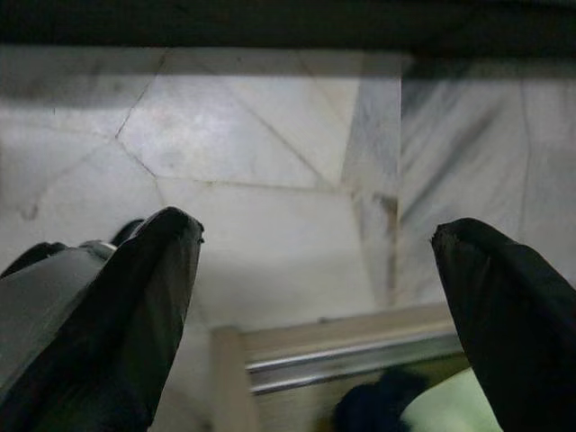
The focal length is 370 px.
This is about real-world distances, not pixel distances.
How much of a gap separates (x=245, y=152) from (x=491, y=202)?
500 millimetres

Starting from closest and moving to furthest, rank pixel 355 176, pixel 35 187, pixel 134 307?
pixel 134 307
pixel 35 187
pixel 355 176

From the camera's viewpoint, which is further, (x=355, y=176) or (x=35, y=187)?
(x=355, y=176)

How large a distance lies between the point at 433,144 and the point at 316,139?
23.2cm

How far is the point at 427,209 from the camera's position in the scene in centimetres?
70.4

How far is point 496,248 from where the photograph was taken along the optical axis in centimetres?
7.6

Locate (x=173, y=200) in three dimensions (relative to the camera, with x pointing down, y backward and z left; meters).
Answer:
(-0.019, -0.600, 0.184)

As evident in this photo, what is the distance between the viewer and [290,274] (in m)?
0.662

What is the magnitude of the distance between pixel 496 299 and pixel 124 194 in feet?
1.948

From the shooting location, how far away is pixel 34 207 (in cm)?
55.9

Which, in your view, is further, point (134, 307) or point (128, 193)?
point (128, 193)

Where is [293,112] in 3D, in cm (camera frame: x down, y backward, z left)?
(-16.8, -62.8, -1.2)

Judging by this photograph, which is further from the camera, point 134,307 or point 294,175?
point 294,175

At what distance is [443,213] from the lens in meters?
0.712

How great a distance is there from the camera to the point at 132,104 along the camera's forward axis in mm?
574

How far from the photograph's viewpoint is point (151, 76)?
0.577m

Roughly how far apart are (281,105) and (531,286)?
1.942 ft

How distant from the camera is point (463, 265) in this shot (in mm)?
86

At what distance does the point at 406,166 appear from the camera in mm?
686

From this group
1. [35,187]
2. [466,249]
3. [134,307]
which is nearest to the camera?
[134,307]

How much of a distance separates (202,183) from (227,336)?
266 mm

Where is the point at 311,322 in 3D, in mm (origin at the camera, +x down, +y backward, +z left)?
(204, -681, -46)

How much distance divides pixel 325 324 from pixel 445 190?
345mm
